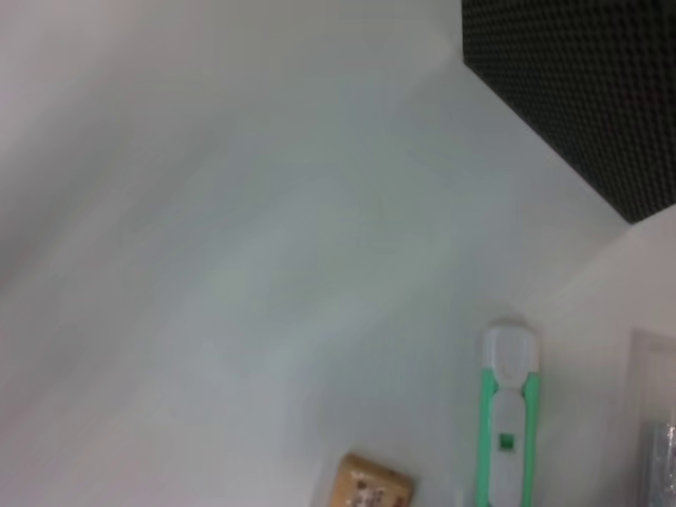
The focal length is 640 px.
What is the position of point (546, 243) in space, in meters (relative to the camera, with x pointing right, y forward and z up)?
(0.058, 0.184, 0.003)

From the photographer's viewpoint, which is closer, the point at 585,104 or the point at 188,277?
the point at 585,104

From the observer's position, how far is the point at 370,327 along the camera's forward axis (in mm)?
192

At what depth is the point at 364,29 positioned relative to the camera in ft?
0.66

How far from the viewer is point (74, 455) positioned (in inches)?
8.10

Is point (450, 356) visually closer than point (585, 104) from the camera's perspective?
No

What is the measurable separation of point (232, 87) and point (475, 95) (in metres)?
0.08

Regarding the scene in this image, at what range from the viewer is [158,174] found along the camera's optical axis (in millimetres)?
208

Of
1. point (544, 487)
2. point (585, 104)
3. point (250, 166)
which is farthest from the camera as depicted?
point (250, 166)

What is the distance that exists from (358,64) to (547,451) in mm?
127

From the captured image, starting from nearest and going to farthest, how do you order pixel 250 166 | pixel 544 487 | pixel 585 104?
pixel 585 104, pixel 544 487, pixel 250 166

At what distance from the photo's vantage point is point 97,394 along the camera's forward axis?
0.676 ft

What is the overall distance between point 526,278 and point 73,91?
159 millimetres

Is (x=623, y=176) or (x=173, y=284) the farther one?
(x=173, y=284)

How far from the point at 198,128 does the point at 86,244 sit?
0.174ft

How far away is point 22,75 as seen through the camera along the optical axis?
0.723 feet

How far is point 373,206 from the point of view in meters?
0.20

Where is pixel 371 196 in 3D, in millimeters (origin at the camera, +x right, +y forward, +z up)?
(8, 195, 18)

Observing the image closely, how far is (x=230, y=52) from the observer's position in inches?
8.16

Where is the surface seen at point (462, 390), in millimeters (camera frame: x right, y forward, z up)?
(34, 185, -39)

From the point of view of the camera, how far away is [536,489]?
179mm

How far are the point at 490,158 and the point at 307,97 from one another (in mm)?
60

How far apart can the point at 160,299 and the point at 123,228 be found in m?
0.03
